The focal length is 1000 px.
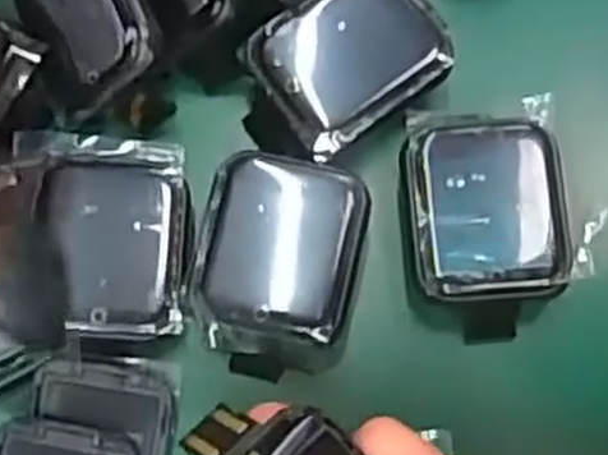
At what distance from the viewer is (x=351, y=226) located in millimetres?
228

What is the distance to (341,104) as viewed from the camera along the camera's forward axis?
234 mm

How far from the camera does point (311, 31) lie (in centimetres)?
23.8

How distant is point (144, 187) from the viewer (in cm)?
23.1

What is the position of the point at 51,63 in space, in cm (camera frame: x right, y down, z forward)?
(-6.1, -3.9, 24.2)

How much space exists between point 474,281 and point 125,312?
78 mm

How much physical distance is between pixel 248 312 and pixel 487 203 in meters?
0.060

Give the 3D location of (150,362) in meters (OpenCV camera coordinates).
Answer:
(-0.035, 0.031, 0.227)

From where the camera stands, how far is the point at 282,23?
239mm

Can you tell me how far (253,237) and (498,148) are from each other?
2.36 inches

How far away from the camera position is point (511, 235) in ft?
0.740

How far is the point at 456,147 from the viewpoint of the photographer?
0.231m

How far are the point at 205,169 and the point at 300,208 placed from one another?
36mm

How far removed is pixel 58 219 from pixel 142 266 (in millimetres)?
21

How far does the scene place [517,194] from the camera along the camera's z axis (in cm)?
22.8

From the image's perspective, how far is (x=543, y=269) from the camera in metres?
0.224

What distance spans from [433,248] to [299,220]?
0.101 feet

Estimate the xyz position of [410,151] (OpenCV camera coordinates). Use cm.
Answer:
(2.5, -1.7, 23.2)
